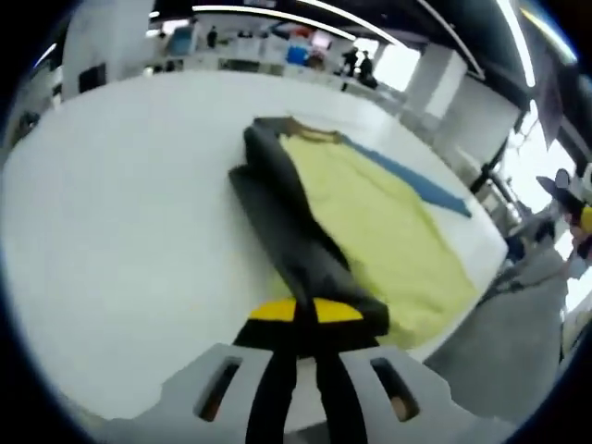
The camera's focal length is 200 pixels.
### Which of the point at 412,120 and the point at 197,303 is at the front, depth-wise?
The point at 197,303

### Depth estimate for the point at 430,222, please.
30.4 cm

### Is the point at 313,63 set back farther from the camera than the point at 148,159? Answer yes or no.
Yes

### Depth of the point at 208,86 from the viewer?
50.2 cm

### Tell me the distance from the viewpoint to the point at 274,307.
10.1 cm

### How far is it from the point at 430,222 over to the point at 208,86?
74.0 cm

